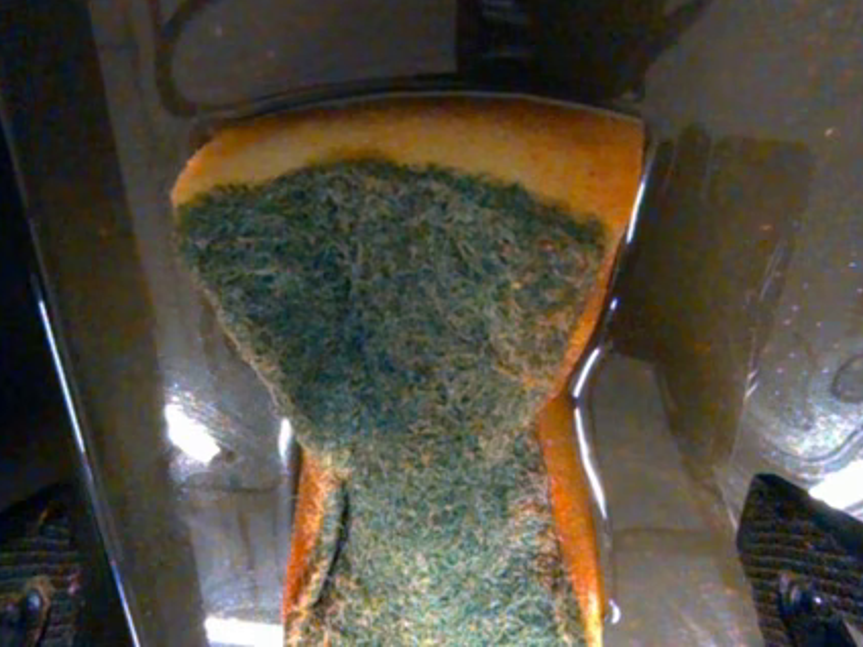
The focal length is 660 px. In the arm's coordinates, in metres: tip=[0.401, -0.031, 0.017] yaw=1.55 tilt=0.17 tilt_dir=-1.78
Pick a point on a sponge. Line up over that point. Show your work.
Sponge: pixel (418, 363)
Spot straight below the gripper: (409, 514)
Offset right in the image ≈ 0.000 m
Offset up in the image ≈ 0.025 m
Image right, in the arm's axes = (cos(yaw), sin(yaw)) = (cos(1.55), sin(1.55)) = (0.021, 1.000)
Image up, in the arm's axes = (-sin(yaw), cos(yaw)) = (-1.000, 0.021)
Move = offset right × image right + offset up × image up = 0.000 × (0.021, 1.000) + 0.025 × (-1.000, 0.021) = (-0.025, 0.001) m
Goal = tip + move = (0.401, -0.031) + (-0.025, 0.001) = (0.376, -0.030) m
Distance to move = √((-0.025)² + 0.001²) = 0.025 m
Lined up before moving (within 0.02 m)? 0.025 ≥ 0.02, so no
